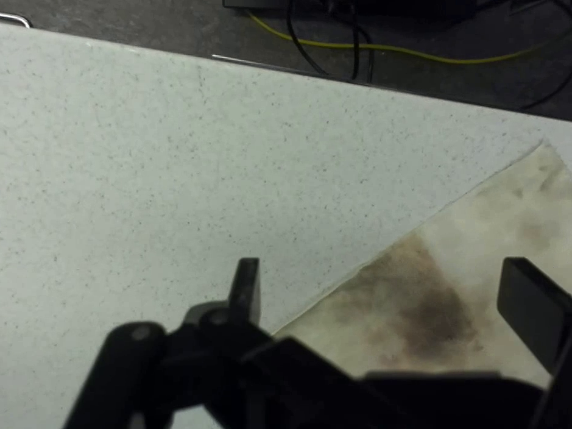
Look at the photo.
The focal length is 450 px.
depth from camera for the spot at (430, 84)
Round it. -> The camera is 120 centimetres from the spot at (430, 84).
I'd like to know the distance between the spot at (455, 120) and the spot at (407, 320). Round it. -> Just about 17 centimetres.
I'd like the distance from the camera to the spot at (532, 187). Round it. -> It's about 36 centimetres away.
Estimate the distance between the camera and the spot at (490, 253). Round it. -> Around 37 centimetres.
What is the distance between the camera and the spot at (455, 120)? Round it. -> I'd estimate 35 centimetres.
